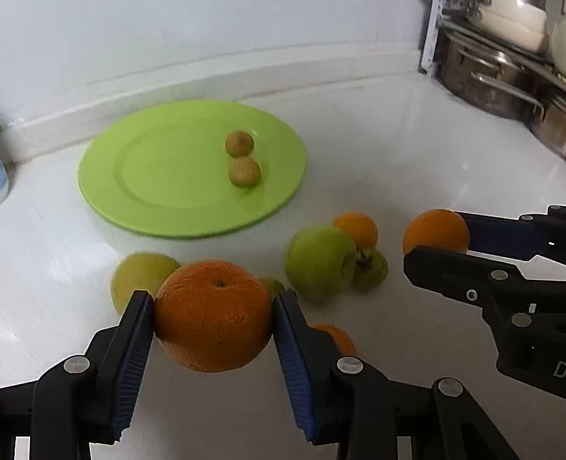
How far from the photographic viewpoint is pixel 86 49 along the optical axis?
0.297 m

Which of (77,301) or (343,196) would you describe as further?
(343,196)

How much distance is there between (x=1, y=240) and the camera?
0.779 ft

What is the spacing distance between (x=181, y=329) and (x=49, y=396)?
0.157ft

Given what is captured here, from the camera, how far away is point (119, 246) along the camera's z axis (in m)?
0.253

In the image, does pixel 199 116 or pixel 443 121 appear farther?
pixel 443 121

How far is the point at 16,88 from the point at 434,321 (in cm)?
45.7

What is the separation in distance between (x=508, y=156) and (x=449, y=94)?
0.630 feet

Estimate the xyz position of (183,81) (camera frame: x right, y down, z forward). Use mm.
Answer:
(-116, -181, 382)

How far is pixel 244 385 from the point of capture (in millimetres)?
192

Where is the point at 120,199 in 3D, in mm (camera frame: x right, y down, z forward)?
(-136, -25, 269)

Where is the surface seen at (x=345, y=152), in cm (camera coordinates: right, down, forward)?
(7.0, -8.3, 37.3)

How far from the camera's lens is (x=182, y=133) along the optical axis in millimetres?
361

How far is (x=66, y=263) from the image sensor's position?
234mm

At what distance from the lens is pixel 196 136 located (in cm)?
35.8

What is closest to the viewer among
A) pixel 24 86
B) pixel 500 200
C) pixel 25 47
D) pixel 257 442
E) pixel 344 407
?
pixel 344 407

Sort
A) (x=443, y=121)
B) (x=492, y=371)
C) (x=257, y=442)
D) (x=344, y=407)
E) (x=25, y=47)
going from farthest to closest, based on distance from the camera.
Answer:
(x=443, y=121), (x=25, y=47), (x=492, y=371), (x=257, y=442), (x=344, y=407)

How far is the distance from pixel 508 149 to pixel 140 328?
0.552 m

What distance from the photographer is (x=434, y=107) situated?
0.504 m

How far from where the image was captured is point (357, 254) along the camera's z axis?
243 mm

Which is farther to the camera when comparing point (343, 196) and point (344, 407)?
point (343, 196)

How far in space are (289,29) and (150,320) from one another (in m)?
0.449

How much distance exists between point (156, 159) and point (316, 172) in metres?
0.161
